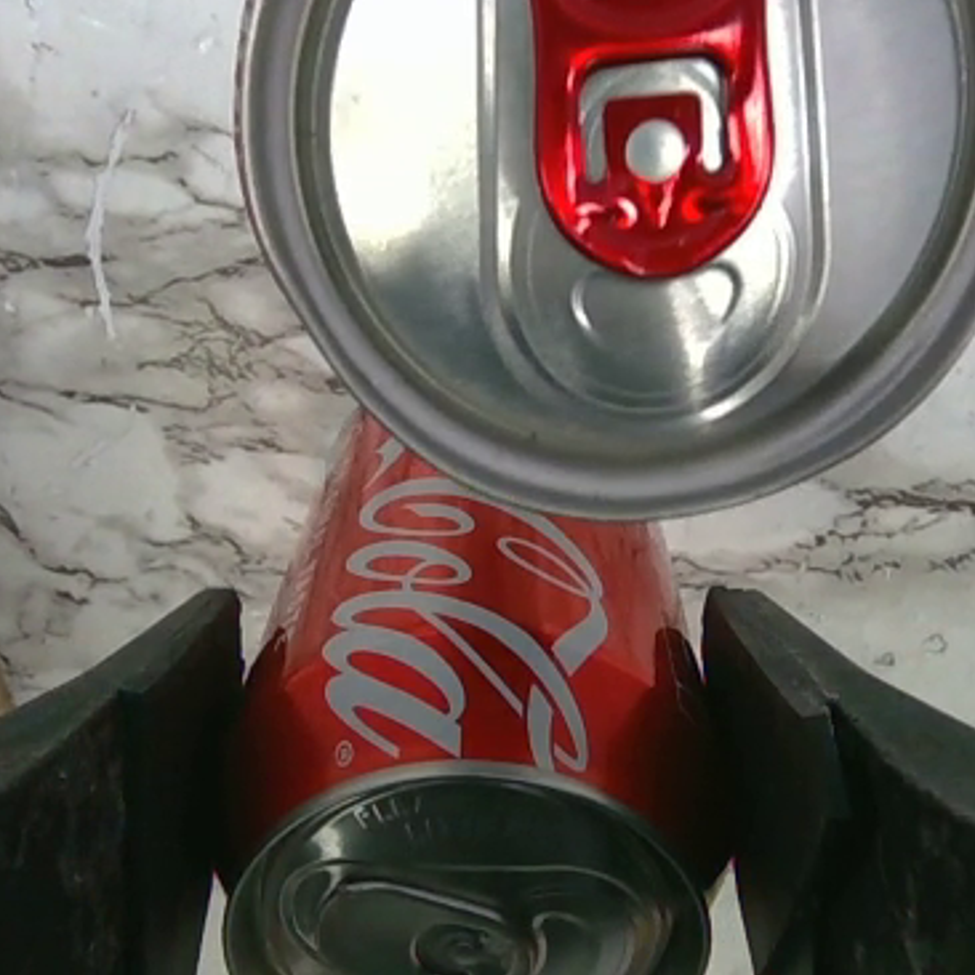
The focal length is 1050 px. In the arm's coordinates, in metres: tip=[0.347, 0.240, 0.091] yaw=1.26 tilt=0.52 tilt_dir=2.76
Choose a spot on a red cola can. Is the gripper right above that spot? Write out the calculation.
Red cola can: pixel (470, 715)
Where the gripper would land: (479, 607)
Offset right in the image ≈ -0.001 m
Offset up in the image ≈ 0.010 m (as if seen from straight overhead; perspective puts the point's pixel below the landing spot)
Image right, in the arm's axes = (cos(yaw), sin(yaw)) = (cos(1.26), sin(1.26)) = (0.306, 0.952)
Image up, in the arm's axes = (-sin(yaw), cos(yaw)) = (-0.952, 0.306)
Move = offset right × image right + offset up × image up = -0.001 × (0.306, 0.952) + 0.010 × (-0.952, 0.306) = (-0.010, 0.002) m
New position = tip + move = (0.347, 0.240) + (-0.010, 0.002) = (0.337, 0.242) m
Distance to move = √((-0.010)² + 0.002²) = 0.010 m
Lined up (within 0.02 m)? 0.010 < 0.02, so yes
